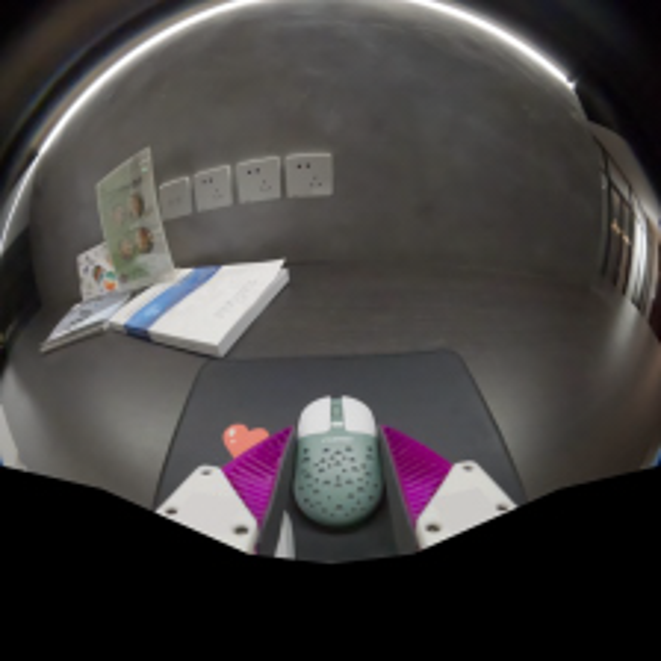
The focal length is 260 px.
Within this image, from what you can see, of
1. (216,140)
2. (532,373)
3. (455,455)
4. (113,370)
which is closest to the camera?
(455,455)

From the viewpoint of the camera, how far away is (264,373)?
0.887 ft

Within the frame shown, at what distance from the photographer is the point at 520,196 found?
41.8 centimetres

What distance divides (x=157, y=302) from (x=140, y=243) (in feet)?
0.620

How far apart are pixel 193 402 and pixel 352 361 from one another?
179 millimetres

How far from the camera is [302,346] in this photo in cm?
31.0

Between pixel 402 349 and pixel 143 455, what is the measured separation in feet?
1.017

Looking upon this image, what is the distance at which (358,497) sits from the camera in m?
0.133

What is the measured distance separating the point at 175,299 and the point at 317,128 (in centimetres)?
41.0

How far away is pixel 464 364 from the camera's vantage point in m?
0.270

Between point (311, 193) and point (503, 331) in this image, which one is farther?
point (311, 193)

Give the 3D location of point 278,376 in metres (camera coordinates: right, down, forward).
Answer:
(-0.055, 0.049, 0.266)

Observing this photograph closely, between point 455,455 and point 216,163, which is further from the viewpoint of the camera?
point 216,163

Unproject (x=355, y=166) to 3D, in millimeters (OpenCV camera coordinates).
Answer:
(47, -315, 426)

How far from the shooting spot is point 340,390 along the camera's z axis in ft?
0.813

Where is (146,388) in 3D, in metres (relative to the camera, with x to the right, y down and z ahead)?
(-0.224, 0.070, 0.246)

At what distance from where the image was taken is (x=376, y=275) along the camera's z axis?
484 millimetres

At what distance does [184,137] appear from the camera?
1.192 ft

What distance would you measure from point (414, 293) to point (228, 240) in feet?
1.305

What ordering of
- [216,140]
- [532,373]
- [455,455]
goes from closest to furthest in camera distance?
[455,455]
[532,373]
[216,140]

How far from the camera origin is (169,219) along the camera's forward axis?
0.470 meters

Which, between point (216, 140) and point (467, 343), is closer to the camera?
point (467, 343)

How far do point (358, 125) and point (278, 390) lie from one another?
481 mm
